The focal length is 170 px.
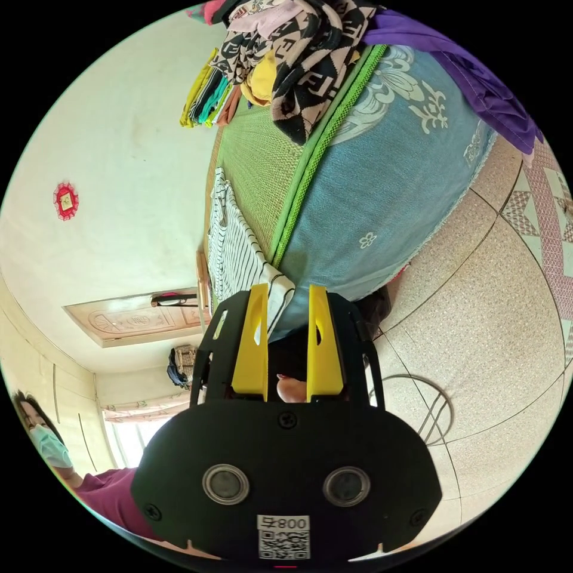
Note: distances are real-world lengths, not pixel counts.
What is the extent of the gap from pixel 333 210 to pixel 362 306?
0.409 meters

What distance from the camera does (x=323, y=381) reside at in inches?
2.43

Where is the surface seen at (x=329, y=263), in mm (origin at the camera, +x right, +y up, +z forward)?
(54, 34, 207)

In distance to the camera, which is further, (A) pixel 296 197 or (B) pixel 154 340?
(B) pixel 154 340

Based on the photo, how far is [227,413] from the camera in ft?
0.146

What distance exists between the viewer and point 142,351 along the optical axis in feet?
7.009

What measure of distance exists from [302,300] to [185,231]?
52.70 inches

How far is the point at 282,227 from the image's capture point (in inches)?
7.30

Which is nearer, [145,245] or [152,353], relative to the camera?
[145,245]

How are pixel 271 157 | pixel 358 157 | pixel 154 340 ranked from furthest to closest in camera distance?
pixel 154 340 > pixel 271 157 > pixel 358 157

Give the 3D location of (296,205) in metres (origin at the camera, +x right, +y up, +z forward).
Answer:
(0.010, 0.085, 0.156)

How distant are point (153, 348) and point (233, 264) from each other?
298.2 cm

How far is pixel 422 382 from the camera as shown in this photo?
49.6 centimetres

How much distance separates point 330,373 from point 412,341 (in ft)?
2.342

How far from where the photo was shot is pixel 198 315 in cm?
222.2

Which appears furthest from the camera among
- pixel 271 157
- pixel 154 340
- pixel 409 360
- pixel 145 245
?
pixel 154 340

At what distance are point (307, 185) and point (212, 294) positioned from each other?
117.3cm

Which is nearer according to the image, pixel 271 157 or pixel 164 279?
pixel 271 157

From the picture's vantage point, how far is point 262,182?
23.2cm

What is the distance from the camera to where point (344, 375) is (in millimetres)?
63

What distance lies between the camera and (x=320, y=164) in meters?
0.125

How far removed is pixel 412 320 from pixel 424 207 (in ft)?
1.765

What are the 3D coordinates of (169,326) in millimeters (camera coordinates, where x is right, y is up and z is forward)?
(-1792, -549, 2146)
